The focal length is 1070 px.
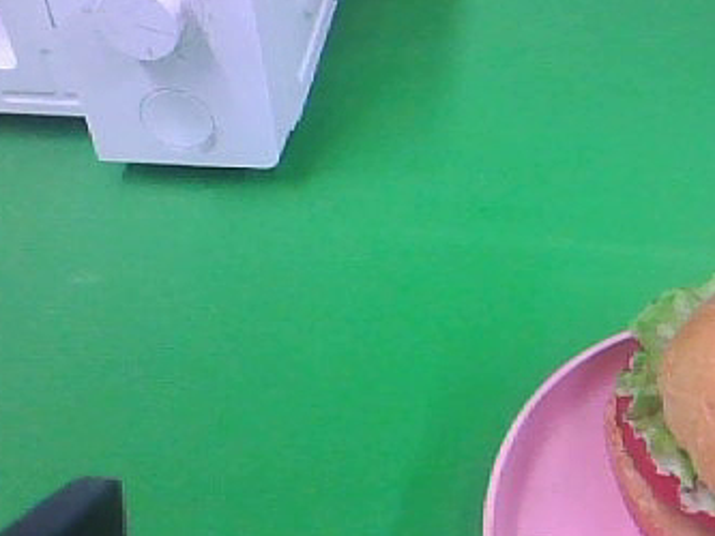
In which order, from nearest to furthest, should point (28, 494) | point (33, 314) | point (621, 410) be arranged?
point (621, 410), point (28, 494), point (33, 314)

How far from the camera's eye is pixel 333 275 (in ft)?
1.66

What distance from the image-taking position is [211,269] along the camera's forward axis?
517mm

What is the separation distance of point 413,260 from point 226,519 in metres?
0.15

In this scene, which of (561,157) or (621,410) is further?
(561,157)

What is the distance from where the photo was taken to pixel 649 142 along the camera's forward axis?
21.78 inches

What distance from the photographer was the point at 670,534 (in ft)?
1.18

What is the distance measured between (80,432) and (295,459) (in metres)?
0.09

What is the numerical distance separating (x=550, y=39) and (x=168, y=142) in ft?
0.77

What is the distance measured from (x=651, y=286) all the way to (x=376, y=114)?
0.621ft

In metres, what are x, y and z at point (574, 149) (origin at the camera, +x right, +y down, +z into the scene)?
(0.113, -0.062, 0.554)

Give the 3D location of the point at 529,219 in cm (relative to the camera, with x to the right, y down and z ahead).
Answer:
(8.4, -2.4, 51.9)

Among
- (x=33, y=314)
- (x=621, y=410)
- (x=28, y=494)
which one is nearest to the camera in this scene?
(x=621, y=410)

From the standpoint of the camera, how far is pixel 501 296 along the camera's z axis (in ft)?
1.59

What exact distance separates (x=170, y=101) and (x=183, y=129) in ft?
0.06

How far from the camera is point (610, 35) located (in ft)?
2.05

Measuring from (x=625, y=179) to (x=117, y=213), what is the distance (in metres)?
0.26

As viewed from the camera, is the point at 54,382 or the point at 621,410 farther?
the point at 54,382

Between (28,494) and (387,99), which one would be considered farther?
(387,99)

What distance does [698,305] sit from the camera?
372mm

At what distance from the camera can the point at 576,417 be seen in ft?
1.35

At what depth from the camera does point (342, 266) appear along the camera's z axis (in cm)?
50.8

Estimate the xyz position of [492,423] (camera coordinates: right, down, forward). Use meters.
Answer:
(0.055, 0.064, 0.435)
